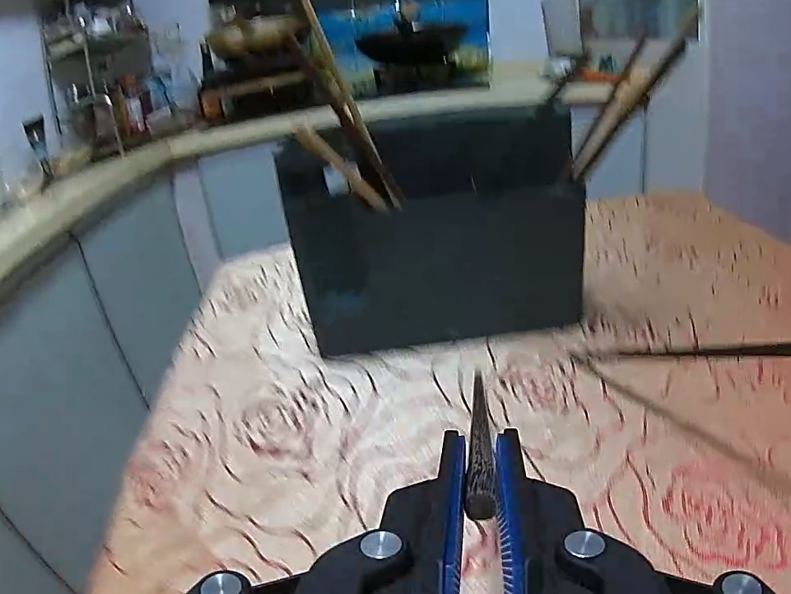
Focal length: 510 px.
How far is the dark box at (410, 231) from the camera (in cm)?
35.6
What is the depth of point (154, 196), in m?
0.960
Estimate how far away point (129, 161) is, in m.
0.878
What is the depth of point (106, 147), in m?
1.041
